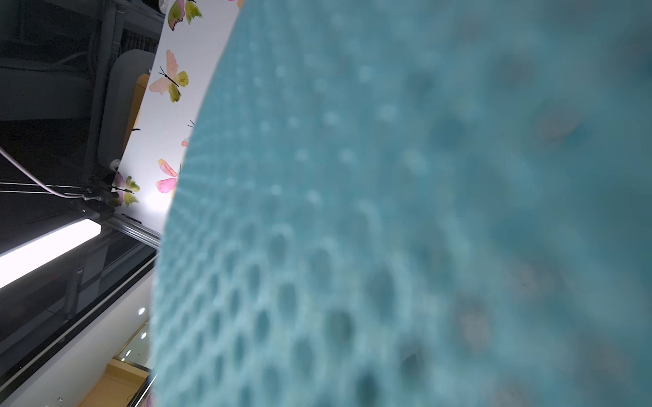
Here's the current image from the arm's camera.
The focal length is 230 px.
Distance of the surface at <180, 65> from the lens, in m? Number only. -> 0.617
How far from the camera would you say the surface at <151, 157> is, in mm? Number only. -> 687
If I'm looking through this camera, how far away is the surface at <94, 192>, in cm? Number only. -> 66.4
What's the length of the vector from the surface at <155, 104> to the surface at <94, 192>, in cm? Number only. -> 30.0
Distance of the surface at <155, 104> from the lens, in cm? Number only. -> 64.7
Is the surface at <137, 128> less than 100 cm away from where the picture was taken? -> Yes
